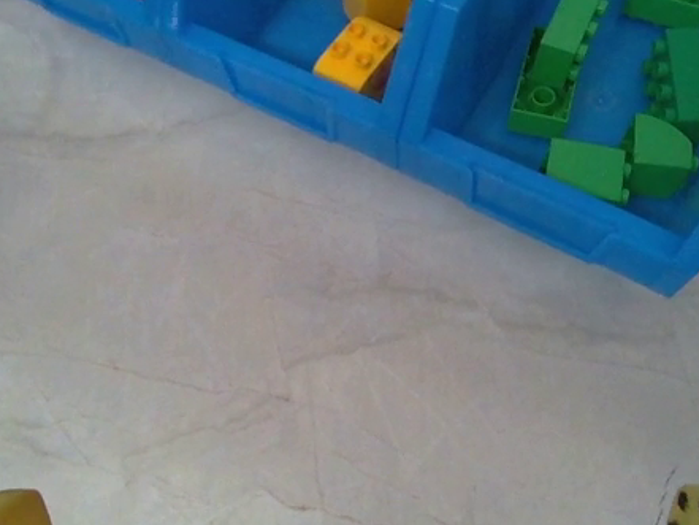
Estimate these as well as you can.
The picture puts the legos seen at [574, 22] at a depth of 0.332 m.
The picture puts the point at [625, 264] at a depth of 0.298 m.
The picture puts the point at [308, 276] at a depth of 0.347 m.
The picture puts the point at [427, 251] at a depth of 0.347 m.
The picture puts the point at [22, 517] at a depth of 0.085 m.
